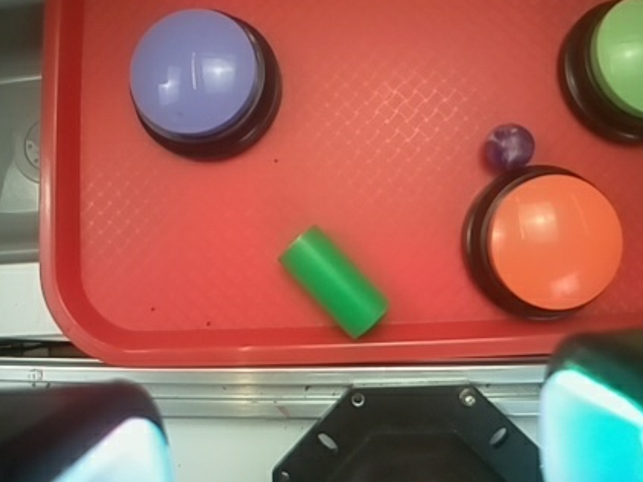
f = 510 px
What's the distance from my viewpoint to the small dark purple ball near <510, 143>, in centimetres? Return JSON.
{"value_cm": 27.4}
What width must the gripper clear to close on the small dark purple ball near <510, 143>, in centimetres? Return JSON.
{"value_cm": 2.6}
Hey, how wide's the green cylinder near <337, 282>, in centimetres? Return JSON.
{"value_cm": 2.9}
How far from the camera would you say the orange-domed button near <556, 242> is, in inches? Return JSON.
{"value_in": 10.2}
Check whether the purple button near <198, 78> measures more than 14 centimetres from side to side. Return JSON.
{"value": false}
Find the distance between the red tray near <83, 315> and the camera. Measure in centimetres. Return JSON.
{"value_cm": 28.5}
